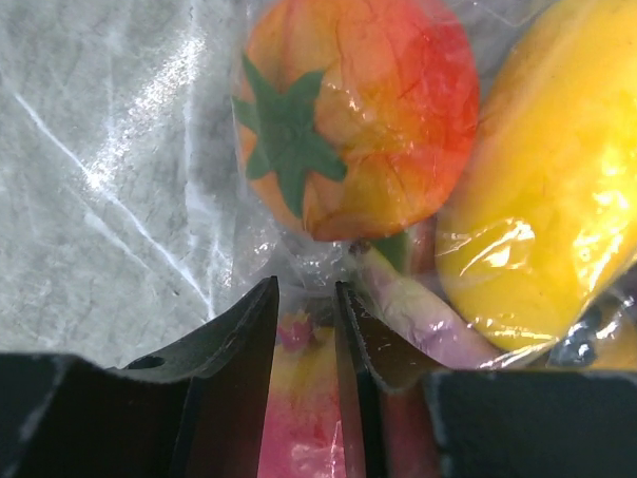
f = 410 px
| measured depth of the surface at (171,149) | 16.7 centimetres |
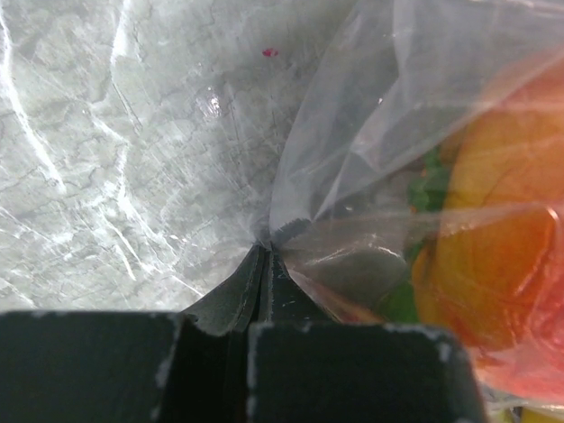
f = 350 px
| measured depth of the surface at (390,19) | 8.8 centimetres |
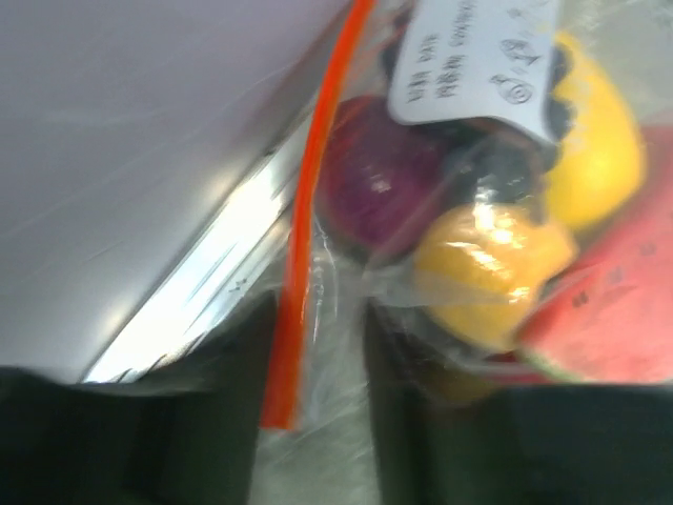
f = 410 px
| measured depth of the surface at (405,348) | 9.6 centimetres |
